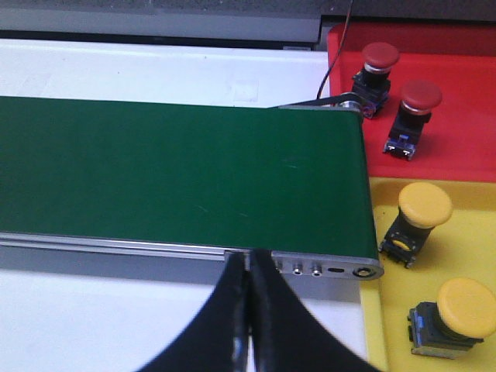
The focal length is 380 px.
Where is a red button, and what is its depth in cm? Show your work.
Location: (380, 54)
Opposite edges: (363, 57), (398, 52)
Size in pixels = sqrt((398 - 363)^2 + (57 - 52)^2) = 35 px
Physical size ≈ 3.5 cm
Distance = focal length * physical size / size in pixels = 380 * 3.5 / 35 = 38.0 cm
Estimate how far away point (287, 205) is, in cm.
29.8
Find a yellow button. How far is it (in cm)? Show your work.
Location: (466, 301)
Opposite edges: (466, 278), (466, 335)
Size in pixels = 335 - 278 = 57 px
Physical size ≈ 3.5 cm
Distance = focal length * physical size / size in pixels = 380 * 3.5 / 57 = 23.3 cm
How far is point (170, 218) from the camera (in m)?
0.294
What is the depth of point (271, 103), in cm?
47.4
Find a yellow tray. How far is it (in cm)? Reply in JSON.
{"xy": [459, 248], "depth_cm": 34.7}
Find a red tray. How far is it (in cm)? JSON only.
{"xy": [450, 56], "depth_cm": 51.3}
